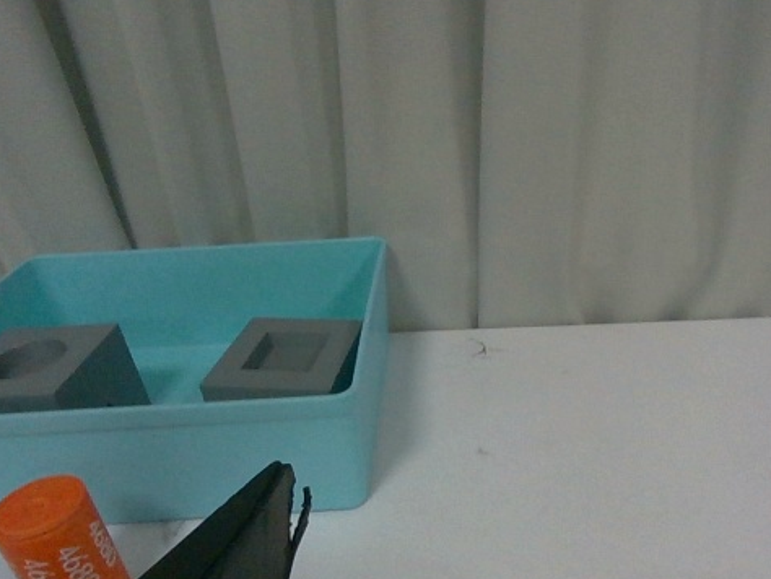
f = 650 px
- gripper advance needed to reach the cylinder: 0.152 metres
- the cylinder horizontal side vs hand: Left
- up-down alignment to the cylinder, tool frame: Down: 0.201 metres
